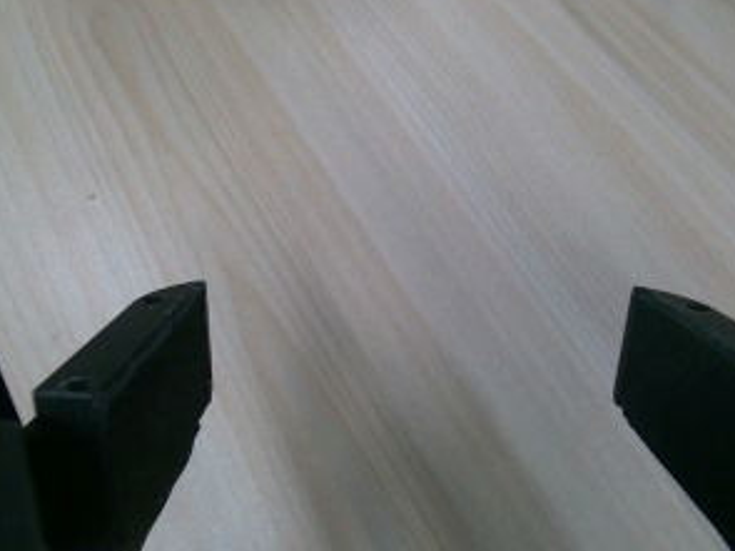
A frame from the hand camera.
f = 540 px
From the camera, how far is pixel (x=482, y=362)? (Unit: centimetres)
Approximately 15 centimetres
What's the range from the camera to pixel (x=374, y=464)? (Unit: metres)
Approximately 0.14 metres
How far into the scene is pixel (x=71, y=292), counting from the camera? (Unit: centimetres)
Approximately 15 centimetres
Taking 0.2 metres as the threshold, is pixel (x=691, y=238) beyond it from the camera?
No
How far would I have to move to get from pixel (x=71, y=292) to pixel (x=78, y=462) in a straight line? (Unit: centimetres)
Approximately 11 centimetres
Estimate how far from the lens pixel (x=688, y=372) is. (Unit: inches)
Approximately 3 inches
